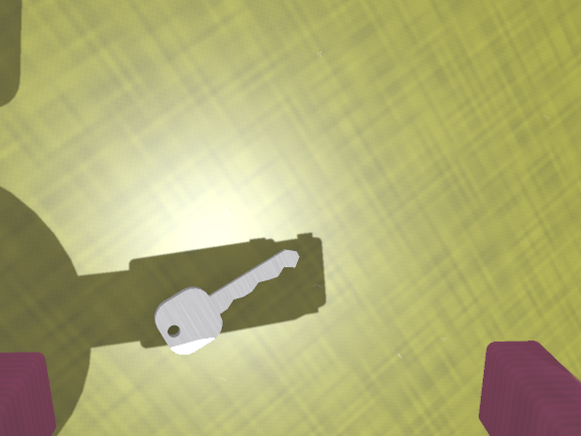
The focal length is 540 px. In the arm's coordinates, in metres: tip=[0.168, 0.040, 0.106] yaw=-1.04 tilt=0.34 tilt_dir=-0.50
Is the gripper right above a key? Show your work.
Key: at (207, 308)
Going straight down, the gripper lands at: (205, 309)
Offset right in the picture ≈ 0.000 m
Offset up in the picture ≈ 0.000 m
Picture right, in the arm's axes = (cos(yaw), sin(yaw)) = (cos(-1.04), sin(-1.04)) = (0.506, -0.862)
Picture up, in the arm's axes = (-sin(yaw), cos(yaw)) = (0.862, 0.506)
Move = offset right × picture right + offset up × picture up = 0.000 × (0.506, -0.862) + 0.000 × (0.862, 0.506) = (0.000, 0.000) m
New position = tip + move = (0.168, 0.040) + (0.000, 0.000) = (0.168, 0.040) m
Distance to move = √(0.000² + 0.000²) = 0.000 m
Lined up (within 0.02 m)? 0.000 < 0.02, so yes
